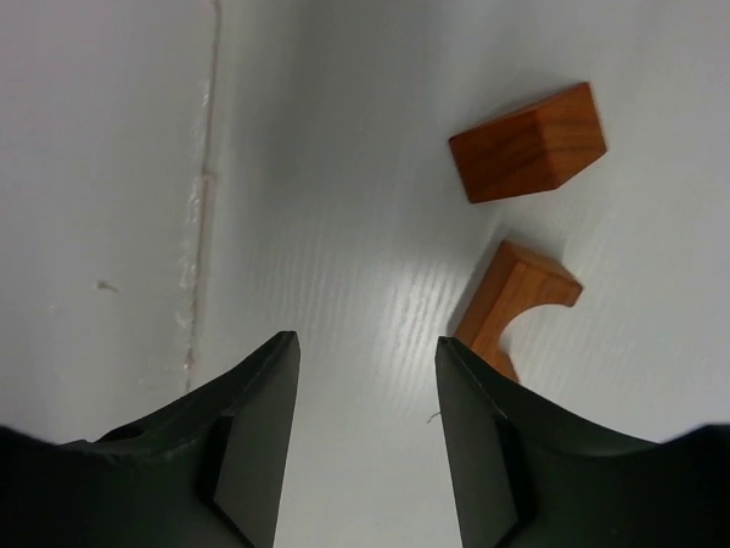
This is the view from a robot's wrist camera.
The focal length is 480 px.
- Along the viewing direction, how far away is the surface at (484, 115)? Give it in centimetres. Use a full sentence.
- The surface at (484, 115) appears at a camera distance of 19.2 cm.
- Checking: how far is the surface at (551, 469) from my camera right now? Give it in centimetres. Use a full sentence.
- Seen from the camera, the surface at (551, 469) lies at a depth of 6.0 cm.
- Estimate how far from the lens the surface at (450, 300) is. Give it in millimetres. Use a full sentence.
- The surface at (450, 300) has a depth from the camera of 218 mm.
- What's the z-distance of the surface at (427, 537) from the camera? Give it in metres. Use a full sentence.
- The surface at (427, 537) has a depth from the camera of 0.262 m.
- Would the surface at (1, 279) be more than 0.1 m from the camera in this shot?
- Yes
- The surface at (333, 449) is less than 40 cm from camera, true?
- Yes
